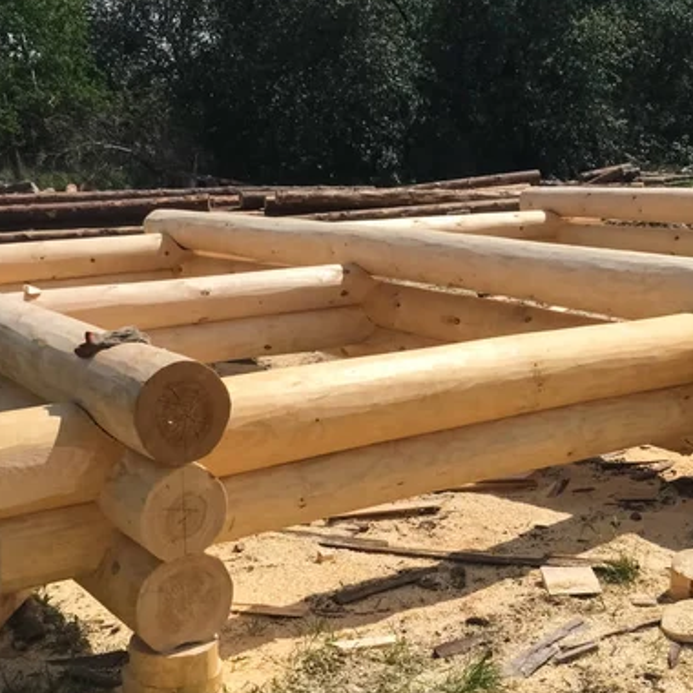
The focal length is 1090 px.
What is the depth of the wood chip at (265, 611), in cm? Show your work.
Edge pixels: (231, 609), (307, 613)
Actual size ≈ 31.9 cm
Apparent size = √((307 − 231)² + (613 − 609)²) = 76 px
Depth = focal length × actual size ÷ apparent size = 1090 × 31.9 ÷ 76 = 457.5 cm
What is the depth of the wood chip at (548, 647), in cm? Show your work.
Edge pixels: (507, 676), (583, 619)
Actual size ≈ 35.6 cm
Apparent size = √((583 − 507)² + (676 − 619)²) = 95 px
Depth = focal length × actual size ÷ apparent size = 1090 × 35.6 ÷ 95 = 408.5 cm
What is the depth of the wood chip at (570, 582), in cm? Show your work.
Edge pixels: (542, 580), (599, 581)
Actual size ≈ 24.4 cm
Apparent size = √((599 − 542)² + (581 − 580)²) = 57 px
Depth = focal length × actual size ÷ apparent size = 1090 × 24.4 ÷ 57 = 466.6 cm
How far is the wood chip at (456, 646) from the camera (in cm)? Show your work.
Edge pixels: (431, 655), (486, 638)
Actual size ≈ 22.3 cm
Apparent size = √((486 − 431)² + (655 − 638)²) = 58 px
Depth = focal length × actual size ÷ apparent size = 1090 × 22.3 ÷ 58 = 419.1 cm
